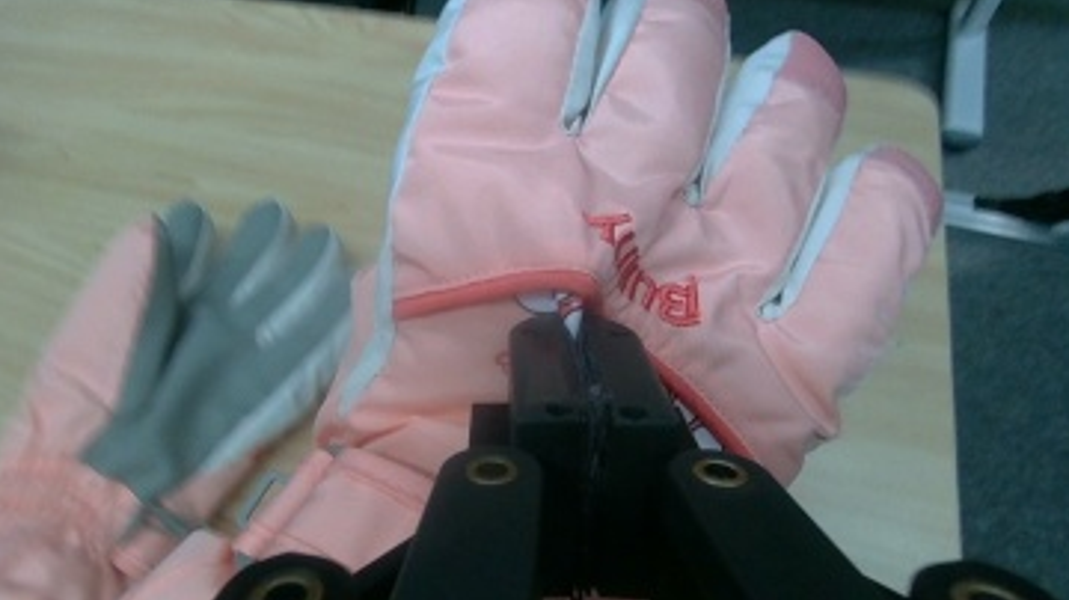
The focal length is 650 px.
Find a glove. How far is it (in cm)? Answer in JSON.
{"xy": [188, 363], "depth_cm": 24.7}
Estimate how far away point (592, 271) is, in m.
0.119
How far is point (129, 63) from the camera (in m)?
0.445
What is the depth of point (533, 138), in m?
0.130
